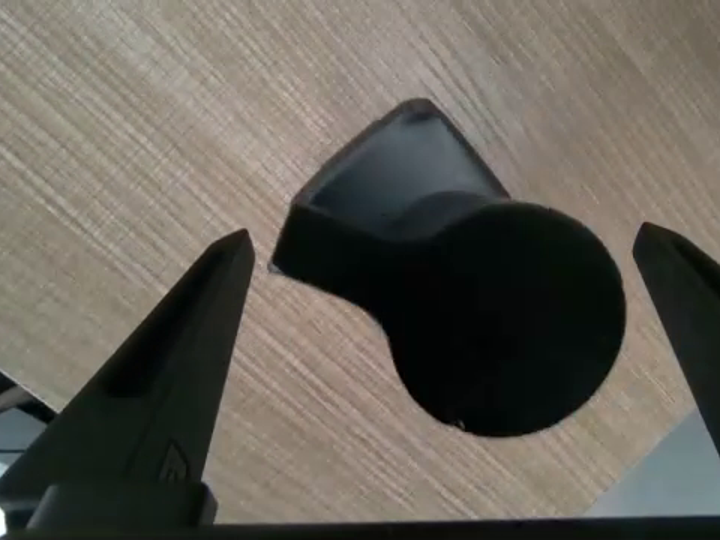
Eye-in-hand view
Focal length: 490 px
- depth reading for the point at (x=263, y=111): 18.6 centimetres.
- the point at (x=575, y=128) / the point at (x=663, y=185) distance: 4.7 centimetres.
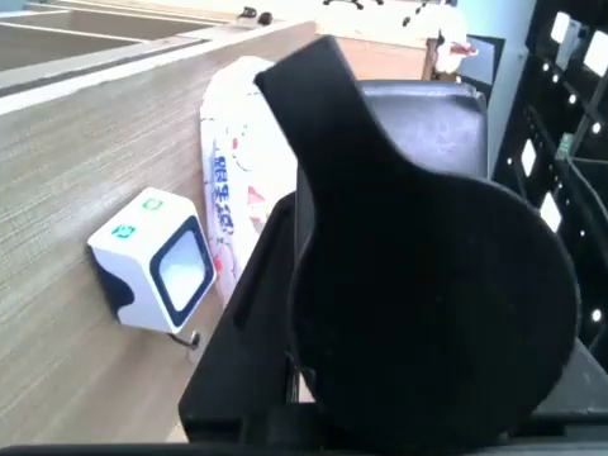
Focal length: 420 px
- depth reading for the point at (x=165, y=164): 46.5 centimetres.
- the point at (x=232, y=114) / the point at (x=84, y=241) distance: 21.9 centimetres.
